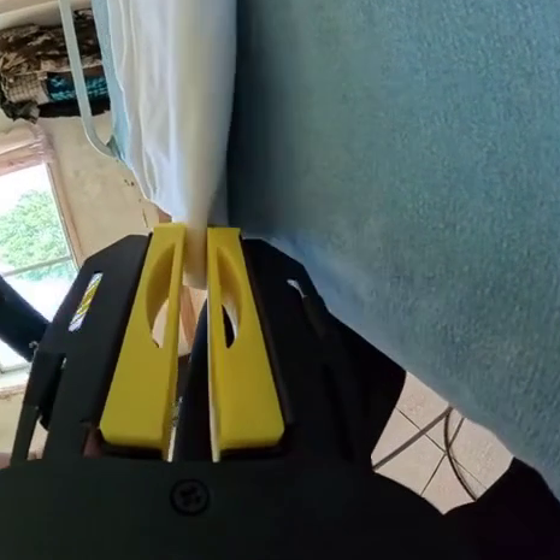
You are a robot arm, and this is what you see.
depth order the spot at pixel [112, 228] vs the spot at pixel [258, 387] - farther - The spot at pixel [112, 228].
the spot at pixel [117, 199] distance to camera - 3.09 metres.
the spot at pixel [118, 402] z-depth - 0.06 metres.
